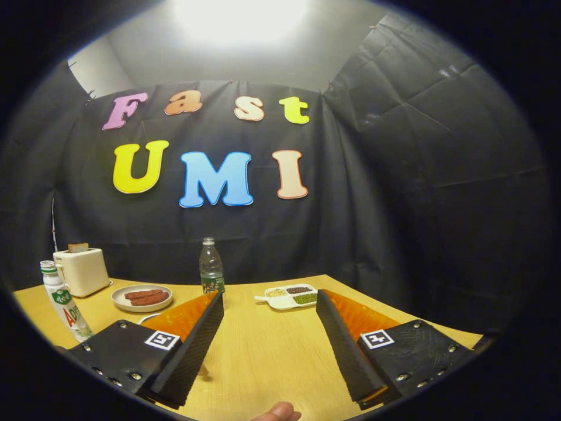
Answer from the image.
From the camera, how far is the wooden table at (256, 351) (centimetres)? Round it. Write numbers in words.
=> Twenty-three centimetres.
At what distance from the camera does the green label at (212, 282) appear (centimetres)? Round it. Write numbers in words.
=> Forty-three centimetres.
For this image, determine the depth of pixel (320, 192). I need it in centimetres. Round it. Write numbers in words.
=> One hundred five centimetres.
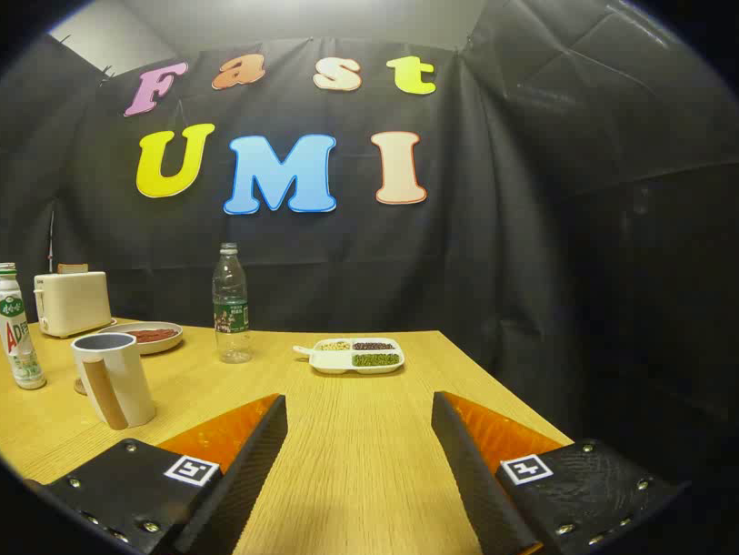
From the camera, how far is pixel (440, 187) (centimetres)? Round it. Write numbers in words.
=> Ninety-four centimetres.
At what distance from the camera does pixel (281, 252) appear (centimetres)? Round it. Write numbers in words.
=> Eighty-seven centimetres.
For this image, determine the depth of pixel (304, 126). I need it in centimetres. Round it. Write numbers in words.
=> Eighty-eight centimetres.
